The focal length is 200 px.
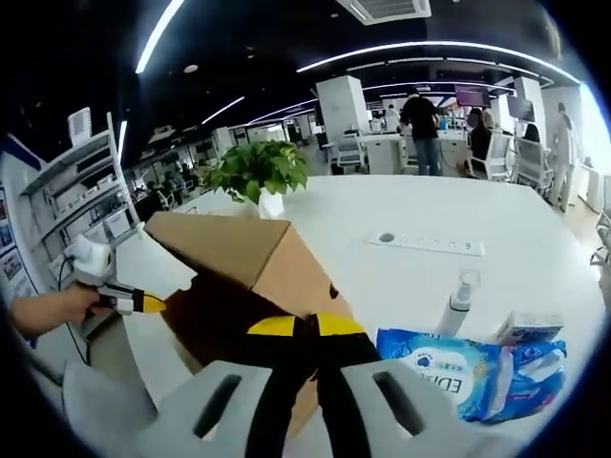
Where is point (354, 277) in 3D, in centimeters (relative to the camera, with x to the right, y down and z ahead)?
(9.6, 10.2, 38.0)

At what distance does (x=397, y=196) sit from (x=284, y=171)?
1.382 ft

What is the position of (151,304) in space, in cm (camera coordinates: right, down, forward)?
(-25.4, 13.1, 23.9)

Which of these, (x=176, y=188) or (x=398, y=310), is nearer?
(x=398, y=310)

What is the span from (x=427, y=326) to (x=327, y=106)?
5716 millimetres

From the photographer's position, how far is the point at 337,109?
470.8cm

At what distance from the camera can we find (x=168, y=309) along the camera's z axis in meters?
0.274

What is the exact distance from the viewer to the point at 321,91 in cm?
466.4

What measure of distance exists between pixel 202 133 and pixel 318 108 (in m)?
3.854

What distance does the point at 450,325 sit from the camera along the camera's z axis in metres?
0.179

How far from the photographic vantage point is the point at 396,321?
26.4 centimetres

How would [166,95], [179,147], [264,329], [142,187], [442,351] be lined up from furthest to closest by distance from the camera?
[179,147]
[142,187]
[166,95]
[442,351]
[264,329]

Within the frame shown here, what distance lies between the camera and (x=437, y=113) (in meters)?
1.895

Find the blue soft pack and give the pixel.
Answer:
(467, 367)

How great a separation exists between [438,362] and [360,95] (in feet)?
19.819

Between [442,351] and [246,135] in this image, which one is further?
[246,135]

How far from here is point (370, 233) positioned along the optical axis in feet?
1.670

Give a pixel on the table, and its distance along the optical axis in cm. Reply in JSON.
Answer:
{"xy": [420, 272], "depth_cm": 33.9}

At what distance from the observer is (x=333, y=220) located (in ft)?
2.041
